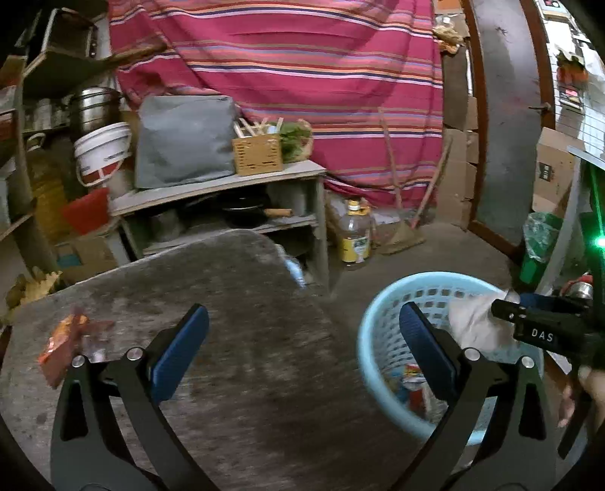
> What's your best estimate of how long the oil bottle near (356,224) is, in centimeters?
33.9 cm
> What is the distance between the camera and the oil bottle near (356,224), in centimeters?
109.7 cm
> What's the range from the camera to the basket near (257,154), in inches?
28.6 in
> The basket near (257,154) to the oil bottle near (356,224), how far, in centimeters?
58.6 cm
